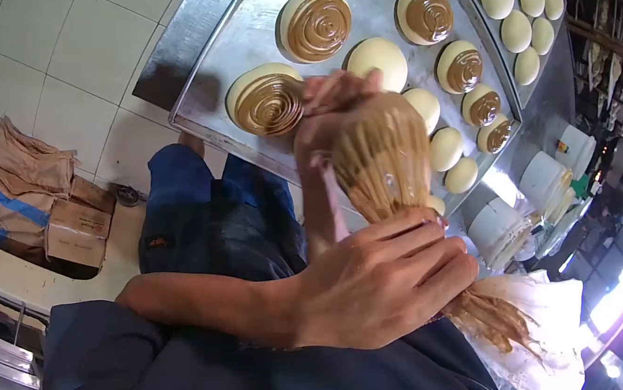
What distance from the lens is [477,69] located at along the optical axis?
0.407m

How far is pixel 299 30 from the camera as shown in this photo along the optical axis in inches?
11.42

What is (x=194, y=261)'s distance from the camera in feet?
1.323

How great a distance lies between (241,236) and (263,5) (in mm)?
351

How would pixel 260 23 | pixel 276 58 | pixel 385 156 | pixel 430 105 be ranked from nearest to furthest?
pixel 385 156 → pixel 260 23 → pixel 276 58 → pixel 430 105

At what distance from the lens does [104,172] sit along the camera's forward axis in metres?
1.058

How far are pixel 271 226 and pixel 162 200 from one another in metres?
0.219

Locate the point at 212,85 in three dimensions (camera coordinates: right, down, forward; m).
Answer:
(-0.127, -0.142, 0.338)

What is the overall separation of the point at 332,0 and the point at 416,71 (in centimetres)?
22.4

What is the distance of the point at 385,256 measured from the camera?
0.530 feet

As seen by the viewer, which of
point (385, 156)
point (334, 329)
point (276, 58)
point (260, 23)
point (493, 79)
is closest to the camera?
point (334, 329)

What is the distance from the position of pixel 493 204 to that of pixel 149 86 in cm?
100.0

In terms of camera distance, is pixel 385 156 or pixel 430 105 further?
pixel 430 105

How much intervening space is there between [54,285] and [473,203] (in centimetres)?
131.8

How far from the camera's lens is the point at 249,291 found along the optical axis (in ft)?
0.683

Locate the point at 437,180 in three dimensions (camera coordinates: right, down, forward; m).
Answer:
(0.309, -0.029, 0.652)

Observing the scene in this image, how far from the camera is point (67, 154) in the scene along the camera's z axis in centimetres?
83.7

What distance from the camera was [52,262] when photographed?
646mm

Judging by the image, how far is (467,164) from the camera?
1.916ft

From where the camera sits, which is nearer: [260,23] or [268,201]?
[260,23]

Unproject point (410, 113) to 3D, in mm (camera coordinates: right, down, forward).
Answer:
(77, -60, 204)

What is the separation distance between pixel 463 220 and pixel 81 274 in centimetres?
126.7
